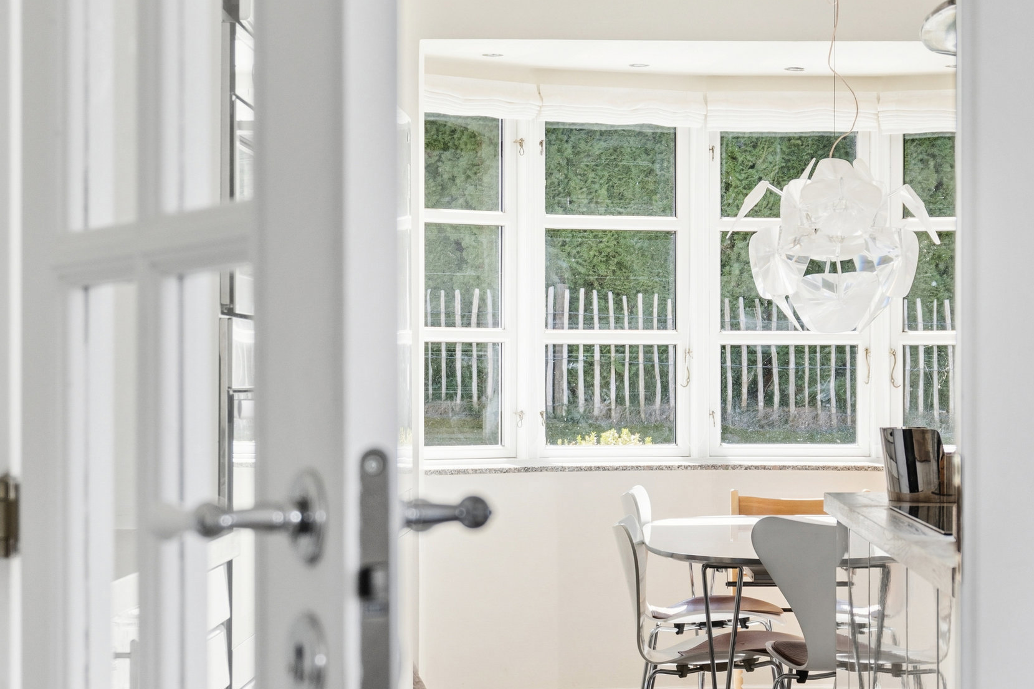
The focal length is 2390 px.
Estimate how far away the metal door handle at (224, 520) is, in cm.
137.0
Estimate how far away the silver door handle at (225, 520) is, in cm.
137.0
